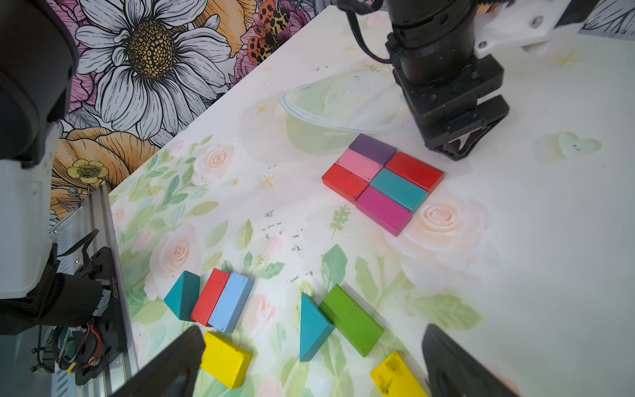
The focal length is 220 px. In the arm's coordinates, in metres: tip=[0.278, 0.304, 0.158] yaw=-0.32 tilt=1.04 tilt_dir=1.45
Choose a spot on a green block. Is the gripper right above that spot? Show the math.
Green block: at (350, 320)
Where the gripper would land: (360, 344)
Offset right in the picture ≈ -0.008 m
Offset up in the picture ≈ 0.018 m
Picture right, in the arm's axes = (cos(yaw), sin(yaw)) = (cos(-0.32), sin(-0.32)) = (0.949, -0.315)
Picture up, in the arm's axes = (-sin(yaw), cos(yaw)) = (0.315, 0.949)
Move = offset right × picture right + offset up × picture up = -0.008 × (0.949, -0.315) + 0.018 × (0.315, 0.949) = (-0.002, 0.020) m
Target = tip + move = (0.278, 0.304) + (-0.002, 0.020) = (0.276, 0.324) m
Length of the move = √((-0.002)² + 0.020²) = 0.02010 m
Lined up (within 0.02 m)? 0.02010 ≥ 0.02, so no
